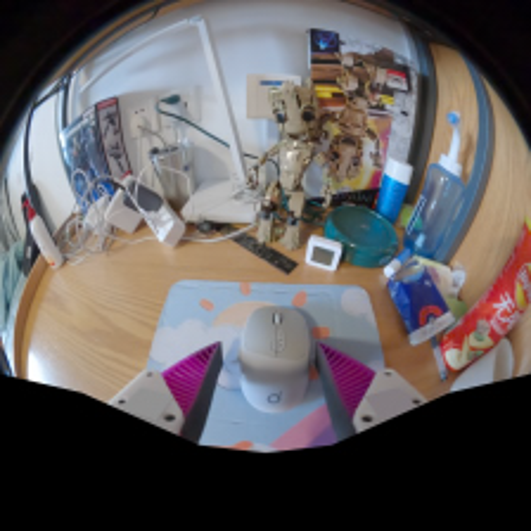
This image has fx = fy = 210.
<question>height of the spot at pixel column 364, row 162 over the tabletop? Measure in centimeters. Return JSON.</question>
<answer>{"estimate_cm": 10.6}</answer>
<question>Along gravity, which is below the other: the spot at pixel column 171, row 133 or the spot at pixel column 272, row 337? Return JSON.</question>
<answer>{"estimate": "spot at pixel column 272, row 337"}</answer>
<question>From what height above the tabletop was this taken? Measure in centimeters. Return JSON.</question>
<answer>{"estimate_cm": 21.2}</answer>
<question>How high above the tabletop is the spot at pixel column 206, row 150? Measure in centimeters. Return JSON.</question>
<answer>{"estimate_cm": 9.9}</answer>
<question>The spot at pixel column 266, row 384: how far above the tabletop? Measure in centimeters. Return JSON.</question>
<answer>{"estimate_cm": 3.9}</answer>
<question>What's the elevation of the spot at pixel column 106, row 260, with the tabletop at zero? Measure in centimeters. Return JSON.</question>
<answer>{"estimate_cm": 0.0}</answer>
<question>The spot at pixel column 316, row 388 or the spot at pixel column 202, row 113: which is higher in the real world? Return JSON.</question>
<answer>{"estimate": "spot at pixel column 202, row 113"}</answer>
